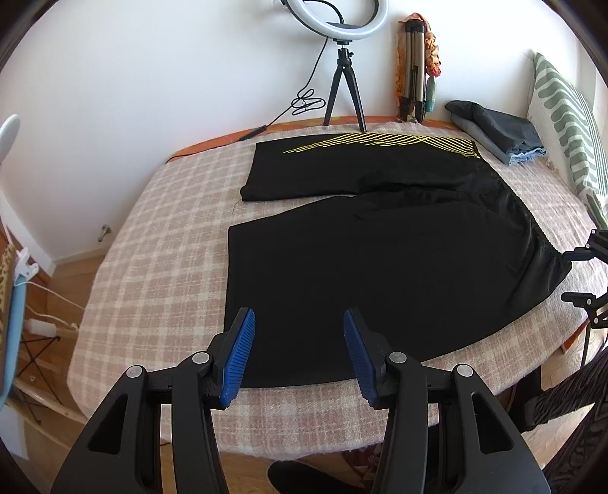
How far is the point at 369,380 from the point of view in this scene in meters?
0.071

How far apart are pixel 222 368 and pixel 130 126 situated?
735 millimetres

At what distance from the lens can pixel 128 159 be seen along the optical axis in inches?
21.71

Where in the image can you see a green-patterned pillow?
(566, 125)

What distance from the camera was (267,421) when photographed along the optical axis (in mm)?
150

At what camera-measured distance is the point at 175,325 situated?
0.215 m

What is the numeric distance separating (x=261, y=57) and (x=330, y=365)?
61.2 cm

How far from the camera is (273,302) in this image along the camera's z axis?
0.212 meters

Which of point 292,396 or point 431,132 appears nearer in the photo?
point 292,396

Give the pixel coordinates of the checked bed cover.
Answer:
(152, 274)

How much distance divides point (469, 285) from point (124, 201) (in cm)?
96.9

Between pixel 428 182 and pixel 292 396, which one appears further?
pixel 428 182

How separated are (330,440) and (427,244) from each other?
214 mm

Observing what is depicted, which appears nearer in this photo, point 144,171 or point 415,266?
point 415,266

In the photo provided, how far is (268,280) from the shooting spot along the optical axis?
227 mm

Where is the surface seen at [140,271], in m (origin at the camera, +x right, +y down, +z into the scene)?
(-0.222, 0.027, 0.271)

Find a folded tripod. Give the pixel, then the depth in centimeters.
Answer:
(416,72), 39.0 centimeters

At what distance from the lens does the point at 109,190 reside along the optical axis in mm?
616

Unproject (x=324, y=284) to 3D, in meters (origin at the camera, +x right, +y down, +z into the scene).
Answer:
(0.024, 0.030, 0.216)

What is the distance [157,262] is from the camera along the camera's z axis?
10.88 inches
